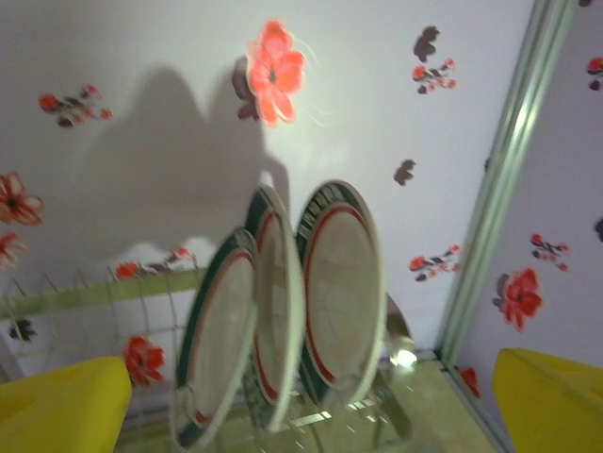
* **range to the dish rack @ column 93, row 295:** 0.397 m
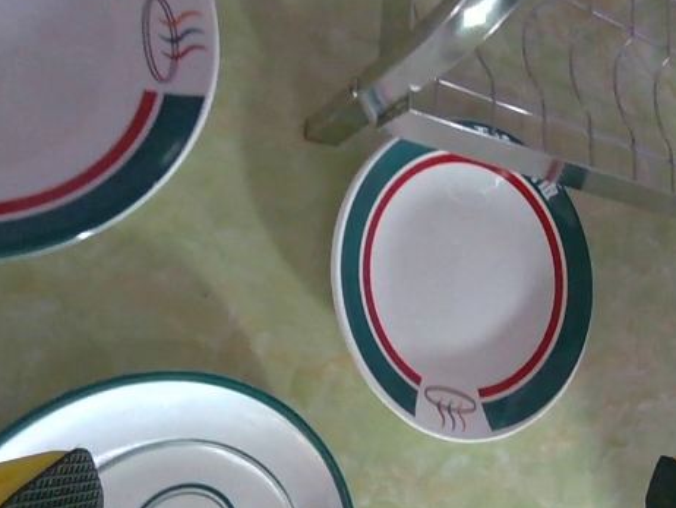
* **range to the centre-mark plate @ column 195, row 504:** 0.253 m
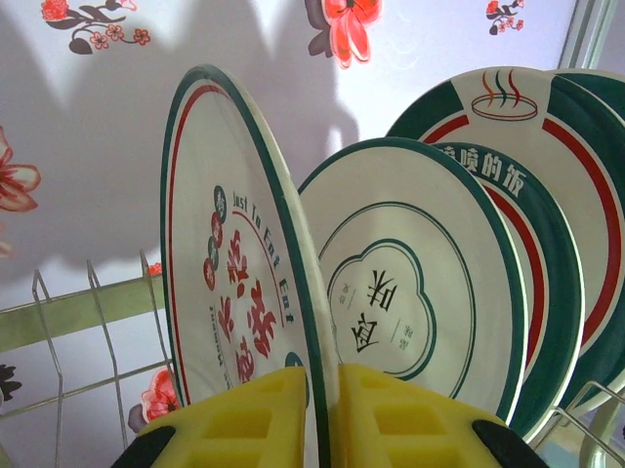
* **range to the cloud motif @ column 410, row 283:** 0.184 m
